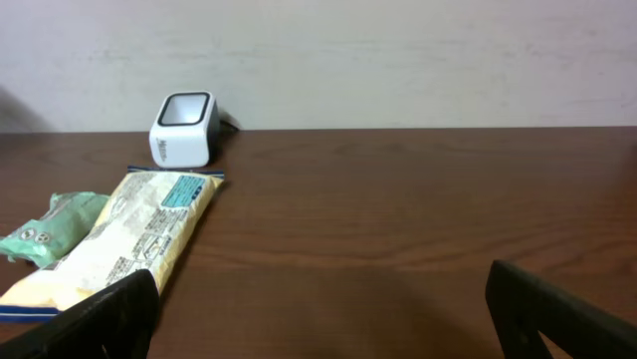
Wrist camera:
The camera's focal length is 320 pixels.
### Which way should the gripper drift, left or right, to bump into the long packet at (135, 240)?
Left

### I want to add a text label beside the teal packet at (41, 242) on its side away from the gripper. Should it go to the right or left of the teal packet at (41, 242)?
Left

